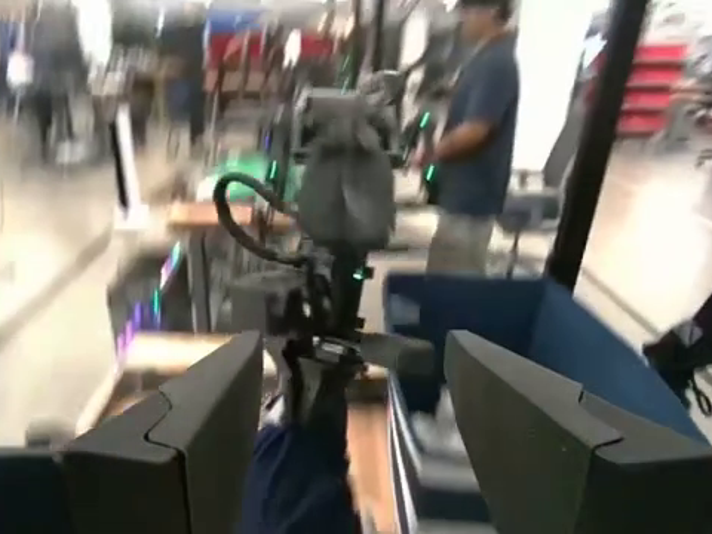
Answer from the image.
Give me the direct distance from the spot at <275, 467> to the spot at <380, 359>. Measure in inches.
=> 4.9 in.
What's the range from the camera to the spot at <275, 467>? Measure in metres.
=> 0.364 m.
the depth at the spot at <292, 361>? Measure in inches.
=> 14.3 in.
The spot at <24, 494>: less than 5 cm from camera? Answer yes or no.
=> Yes.
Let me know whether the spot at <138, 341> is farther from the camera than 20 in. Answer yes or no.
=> Yes.
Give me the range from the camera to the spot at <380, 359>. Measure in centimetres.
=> 33.5 cm.
